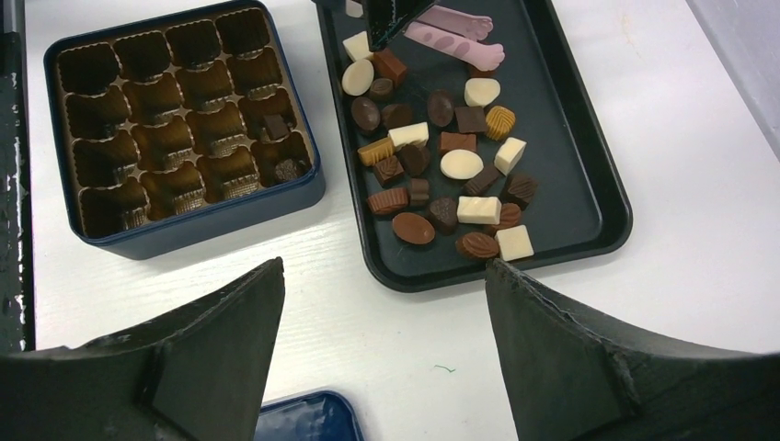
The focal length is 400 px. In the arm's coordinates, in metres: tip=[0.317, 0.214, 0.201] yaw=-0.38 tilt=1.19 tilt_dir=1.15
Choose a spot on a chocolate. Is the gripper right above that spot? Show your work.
Chocolate: at (413, 229)
Spot straight below the gripper: (365, 311)
Gap right in the image ≈ 0.039 m
Gap up in the image ≈ 0.067 m
Image right, in the arm's axes = (cos(yaw), sin(yaw)) = (cos(-0.38), sin(-0.38)) = (0.929, -0.371)
Image up, in the arm's axes = (-sin(yaw), cos(yaw)) = (0.371, 0.929)
Move = gap right × image right + gap up × image up = 0.039 × (0.929, -0.371) + 0.067 × (0.371, 0.929) = (0.061, 0.048) m
New position = tip + move = (0.317, 0.214) + (0.061, 0.048) = (0.378, 0.262) m
Distance to move = √(0.061² + 0.048²) = 0.078 m
Lined up (within 0.02 m)? 0.078 ≥ 0.02, so no
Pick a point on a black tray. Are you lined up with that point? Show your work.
Black tray: at (578, 220)
Spot straight below the gripper: (365, 311)
Gap right in the image ≈ 0.196 m
Gap up in the image ≈ 0.083 m
Image right, in the arm's axes = (cos(yaw), sin(yaw)) = (cos(-0.38), sin(-0.38)) = (0.929, -0.371)
Image up, in the arm's axes = (-sin(yaw), cos(yaw)) = (0.371, 0.929)
Move = gap right × image right + gap up × image up = 0.196 × (0.929, -0.371) + 0.083 × (0.371, 0.929) = (0.213, 0.004) m
New position = tip + move = (0.317, 0.214) + (0.213, 0.004) = (0.530, 0.218) m
Distance to move = √(0.213² + 0.004²) = 0.213 m
Lined up (within 0.02 m)? 0.213 ≥ 0.02, so no
